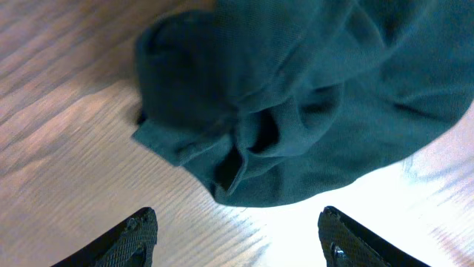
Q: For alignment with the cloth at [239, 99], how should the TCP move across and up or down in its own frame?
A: right: 1mm and up: 33mm
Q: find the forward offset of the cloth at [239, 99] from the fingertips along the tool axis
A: 50mm
